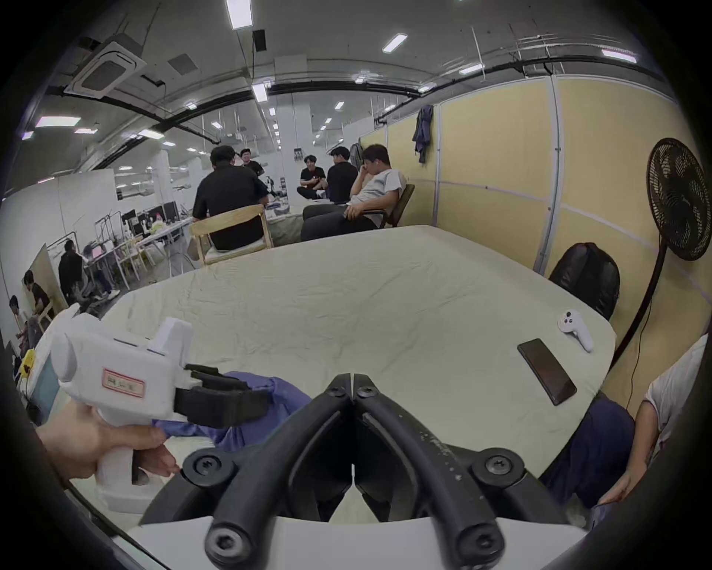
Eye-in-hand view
| camera depth of the spot at pixel (378, 330) | 45.1 centimeters |
| depth to the spot at pixel (388, 246) | 90.1 centimeters |
| depth at the spot at pixel (381, 367) | 36.5 centimeters |
| range the spot at pixel (297, 251) to the spot at pixel (381, 367) | 73.3 centimeters |
| camera range to the spot at pixel (494, 186) | 98.2 centimeters |
| the spot at pixel (298, 128) z-depth | 497.1 centimeters |
| d(the spot at pixel (378, 330), the spot at pixel (388, 246)) | 53.2 centimeters |
| the spot at pixel (495, 123) observed depth | 79.3 centimeters |
